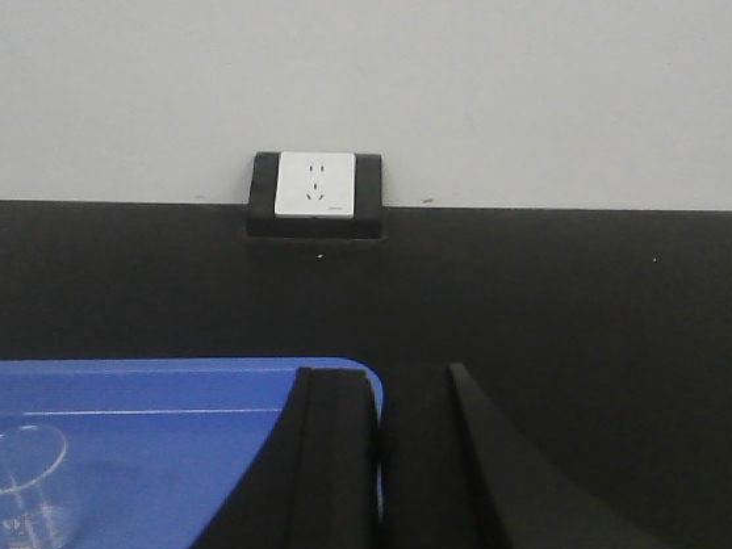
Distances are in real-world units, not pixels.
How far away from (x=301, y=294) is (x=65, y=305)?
8.20 inches

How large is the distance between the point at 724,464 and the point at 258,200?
1.620 ft

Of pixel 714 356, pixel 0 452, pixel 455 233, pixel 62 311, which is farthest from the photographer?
pixel 455 233

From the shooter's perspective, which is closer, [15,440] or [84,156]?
[15,440]

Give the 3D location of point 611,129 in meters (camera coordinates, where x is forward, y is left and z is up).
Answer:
(0.733, -0.279, 0.166)

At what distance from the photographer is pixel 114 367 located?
1.531ft

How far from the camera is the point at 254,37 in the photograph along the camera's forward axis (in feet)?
2.268

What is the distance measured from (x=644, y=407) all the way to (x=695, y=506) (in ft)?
0.284

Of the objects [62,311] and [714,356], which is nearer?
[714,356]

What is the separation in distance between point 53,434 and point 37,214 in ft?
1.520

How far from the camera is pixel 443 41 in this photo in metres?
0.689

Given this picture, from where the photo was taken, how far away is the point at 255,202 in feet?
2.327

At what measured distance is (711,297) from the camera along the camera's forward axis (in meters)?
0.608

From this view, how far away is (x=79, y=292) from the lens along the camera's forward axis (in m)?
0.611

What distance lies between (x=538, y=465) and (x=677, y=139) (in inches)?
29.66

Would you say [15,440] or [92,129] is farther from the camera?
[92,129]

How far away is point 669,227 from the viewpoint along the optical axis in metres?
0.728

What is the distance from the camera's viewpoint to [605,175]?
76.1 centimetres

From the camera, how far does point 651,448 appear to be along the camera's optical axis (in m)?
0.445

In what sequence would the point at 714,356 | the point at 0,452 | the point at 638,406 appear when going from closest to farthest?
the point at 0,452 → the point at 638,406 → the point at 714,356

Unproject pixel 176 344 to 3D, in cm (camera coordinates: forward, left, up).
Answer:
(54.1, 15.4, -5.7)

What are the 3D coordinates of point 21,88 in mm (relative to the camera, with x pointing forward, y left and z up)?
(726, 380, 206)

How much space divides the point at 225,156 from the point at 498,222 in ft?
1.068
